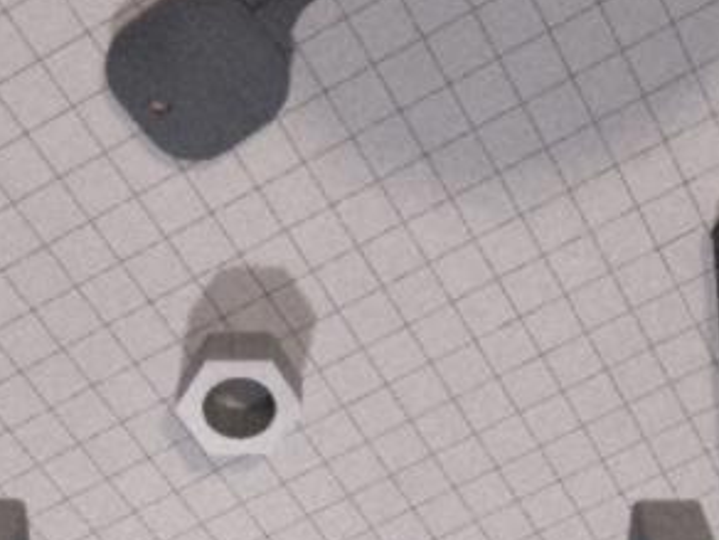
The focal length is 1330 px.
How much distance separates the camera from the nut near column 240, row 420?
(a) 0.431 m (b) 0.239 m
(b) 0.239 m
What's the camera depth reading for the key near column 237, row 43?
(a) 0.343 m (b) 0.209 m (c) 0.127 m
(b) 0.209 m
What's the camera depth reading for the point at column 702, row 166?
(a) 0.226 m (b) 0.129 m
(a) 0.226 m
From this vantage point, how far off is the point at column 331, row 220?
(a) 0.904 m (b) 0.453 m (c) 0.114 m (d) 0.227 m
(d) 0.227 m
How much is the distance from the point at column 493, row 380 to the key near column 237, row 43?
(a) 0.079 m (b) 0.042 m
(a) 0.079 m
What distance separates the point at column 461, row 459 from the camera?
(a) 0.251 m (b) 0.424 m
(a) 0.251 m
